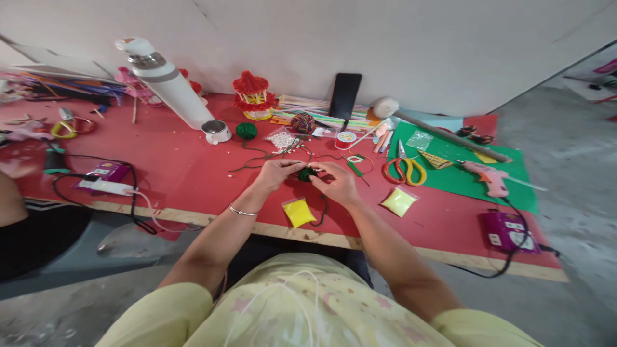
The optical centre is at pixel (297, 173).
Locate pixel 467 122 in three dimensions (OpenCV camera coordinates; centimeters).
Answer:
(57.5, -23.0, 51.4)

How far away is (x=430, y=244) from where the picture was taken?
0.337m

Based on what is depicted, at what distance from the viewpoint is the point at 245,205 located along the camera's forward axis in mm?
306

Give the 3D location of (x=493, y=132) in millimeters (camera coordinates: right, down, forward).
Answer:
(631, -179, 490)

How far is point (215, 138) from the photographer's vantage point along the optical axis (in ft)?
1.469

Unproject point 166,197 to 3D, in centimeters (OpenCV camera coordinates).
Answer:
(-32.5, 7.8, 37.4)

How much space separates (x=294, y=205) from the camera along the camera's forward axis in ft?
1.168

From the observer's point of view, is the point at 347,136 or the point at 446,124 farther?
the point at 446,124

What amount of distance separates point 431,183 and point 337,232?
0.304 metres

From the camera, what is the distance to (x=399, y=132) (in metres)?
0.480

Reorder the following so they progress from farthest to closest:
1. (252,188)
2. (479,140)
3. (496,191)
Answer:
1. (479,140)
2. (496,191)
3. (252,188)

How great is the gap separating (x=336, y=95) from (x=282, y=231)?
1.752 ft

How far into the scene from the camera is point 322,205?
36.6 centimetres

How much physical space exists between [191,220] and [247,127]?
34.2 centimetres

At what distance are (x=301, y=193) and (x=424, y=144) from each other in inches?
16.88

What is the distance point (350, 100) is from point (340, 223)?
47.8 cm

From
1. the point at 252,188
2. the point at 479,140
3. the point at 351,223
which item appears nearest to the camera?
the point at 252,188

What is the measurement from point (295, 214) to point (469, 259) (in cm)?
38.4

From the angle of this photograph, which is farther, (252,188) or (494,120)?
(494,120)

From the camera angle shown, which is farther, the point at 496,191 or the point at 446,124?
the point at 446,124

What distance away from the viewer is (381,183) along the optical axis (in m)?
0.401

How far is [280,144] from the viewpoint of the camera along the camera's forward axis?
454mm

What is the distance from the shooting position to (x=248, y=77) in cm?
38.5
